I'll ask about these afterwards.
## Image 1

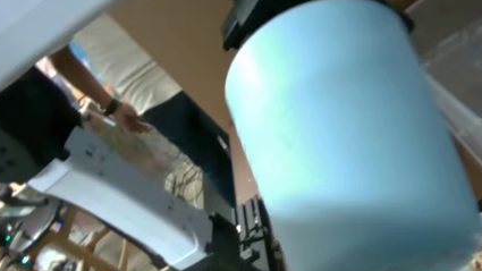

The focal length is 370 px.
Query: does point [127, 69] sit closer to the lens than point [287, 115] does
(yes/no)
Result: no
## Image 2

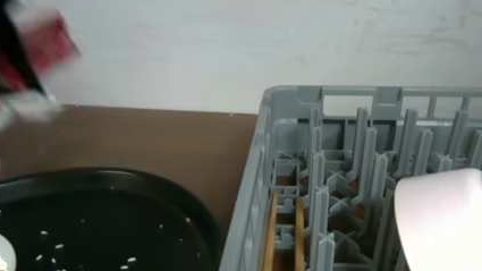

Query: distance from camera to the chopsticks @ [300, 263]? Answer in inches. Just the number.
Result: 12.3
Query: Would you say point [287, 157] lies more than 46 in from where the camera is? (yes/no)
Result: no
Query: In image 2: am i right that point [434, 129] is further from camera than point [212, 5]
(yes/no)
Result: no
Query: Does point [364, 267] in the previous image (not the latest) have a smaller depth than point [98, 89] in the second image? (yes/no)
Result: yes
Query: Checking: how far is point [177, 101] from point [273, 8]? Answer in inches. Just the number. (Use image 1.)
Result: 41.0
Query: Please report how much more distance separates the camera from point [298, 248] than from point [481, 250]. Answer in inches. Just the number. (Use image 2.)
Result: 5.4
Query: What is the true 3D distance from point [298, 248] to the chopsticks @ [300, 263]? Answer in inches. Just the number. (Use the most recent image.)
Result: 0.7
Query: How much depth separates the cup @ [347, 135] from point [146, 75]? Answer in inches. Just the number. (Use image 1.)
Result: 40.8
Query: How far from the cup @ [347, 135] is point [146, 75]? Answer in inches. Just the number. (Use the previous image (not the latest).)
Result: 43.2
